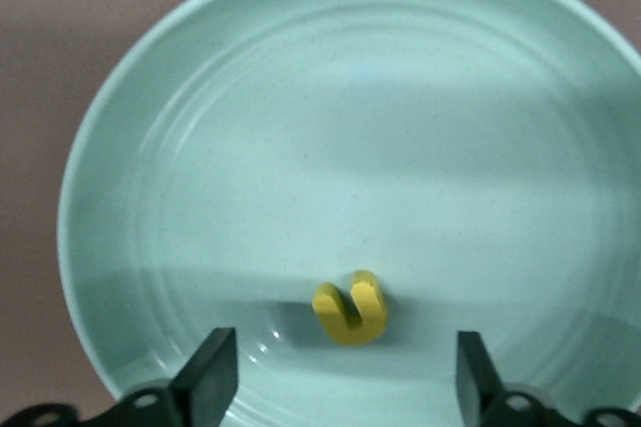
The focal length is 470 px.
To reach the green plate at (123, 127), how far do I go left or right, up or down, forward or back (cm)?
6.6 centimetres left, 7.7 centimetres up, 1.5 centimetres back
